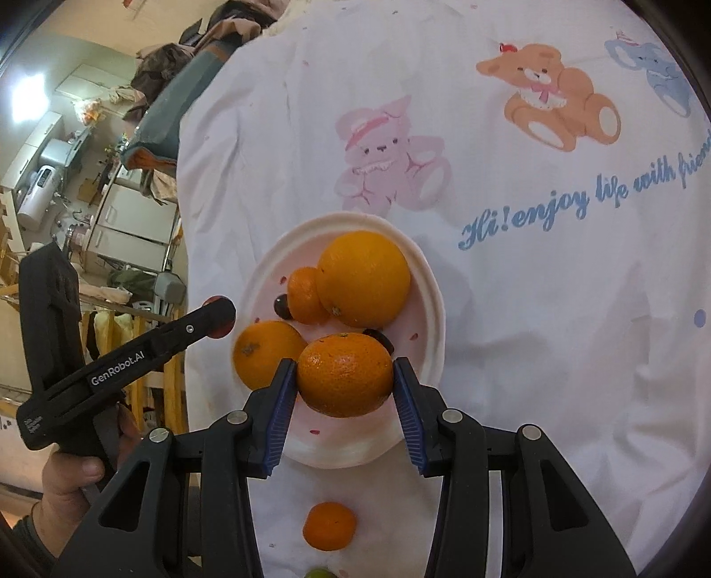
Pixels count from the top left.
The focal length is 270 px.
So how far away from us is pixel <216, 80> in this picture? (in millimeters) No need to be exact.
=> Approximately 413 mm.
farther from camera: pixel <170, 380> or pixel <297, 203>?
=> Farther: pixel <170, 380>
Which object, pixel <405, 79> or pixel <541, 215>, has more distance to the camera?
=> Probably pixel <405, 79>.
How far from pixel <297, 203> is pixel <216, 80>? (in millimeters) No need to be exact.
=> Estimated: 472 mm.
